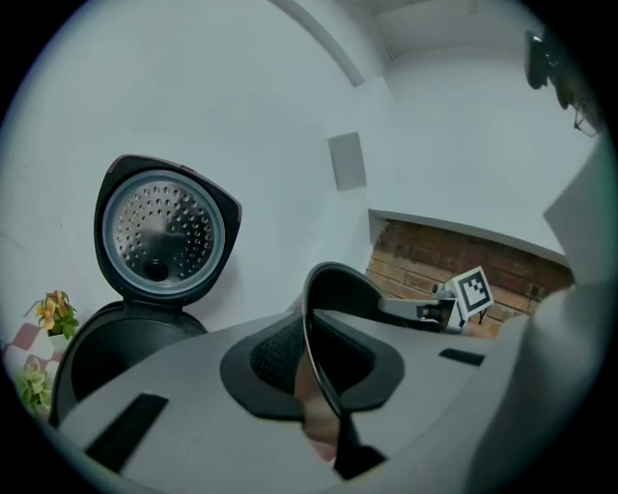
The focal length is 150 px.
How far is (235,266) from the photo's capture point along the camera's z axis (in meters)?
0.428

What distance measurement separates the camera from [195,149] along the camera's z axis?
274 mm

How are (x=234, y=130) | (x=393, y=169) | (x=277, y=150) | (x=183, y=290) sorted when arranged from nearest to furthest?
(x=183, y=290), (x=234, y=130), (x=277, y=150), (x=393, y=169)

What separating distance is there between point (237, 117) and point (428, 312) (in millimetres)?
616

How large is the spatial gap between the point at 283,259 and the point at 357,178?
0.439 m

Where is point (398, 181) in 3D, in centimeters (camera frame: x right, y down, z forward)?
(36.2, -24.3, 49.2)

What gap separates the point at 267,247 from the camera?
1.604 ft

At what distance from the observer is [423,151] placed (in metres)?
0.435

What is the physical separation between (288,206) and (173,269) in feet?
1.267

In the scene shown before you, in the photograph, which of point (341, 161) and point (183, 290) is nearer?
point (183, 290)

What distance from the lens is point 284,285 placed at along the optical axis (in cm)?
57.2

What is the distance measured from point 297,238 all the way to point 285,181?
21.7 cm

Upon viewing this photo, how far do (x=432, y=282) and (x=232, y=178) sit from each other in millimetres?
774

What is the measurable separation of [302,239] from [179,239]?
0.424 meters

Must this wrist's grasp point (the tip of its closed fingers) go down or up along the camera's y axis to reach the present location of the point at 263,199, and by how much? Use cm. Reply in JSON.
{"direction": "up", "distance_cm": 19.3}

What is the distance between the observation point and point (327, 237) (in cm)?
60.8

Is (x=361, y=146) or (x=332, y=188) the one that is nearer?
(x=361, y=146)

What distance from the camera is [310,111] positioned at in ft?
1.467

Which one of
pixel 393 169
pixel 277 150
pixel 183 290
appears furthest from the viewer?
pixel 393 169

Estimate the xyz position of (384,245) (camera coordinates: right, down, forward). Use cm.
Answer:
(36.5, 1.0, 62.7)

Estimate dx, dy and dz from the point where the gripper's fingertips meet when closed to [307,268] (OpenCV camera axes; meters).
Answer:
(-0.002, 0.058, 0.524)

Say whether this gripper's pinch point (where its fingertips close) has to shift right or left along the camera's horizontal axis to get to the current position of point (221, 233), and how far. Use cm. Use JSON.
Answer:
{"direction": "left", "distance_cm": 17.1}

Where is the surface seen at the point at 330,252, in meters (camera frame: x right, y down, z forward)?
(0.099, 0.036, 0.580)

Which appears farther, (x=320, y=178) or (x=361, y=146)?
(x=320, y=178)

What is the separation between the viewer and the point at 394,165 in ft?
1.678

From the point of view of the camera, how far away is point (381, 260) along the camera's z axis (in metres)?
0.619

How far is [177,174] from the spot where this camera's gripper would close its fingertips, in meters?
0.278
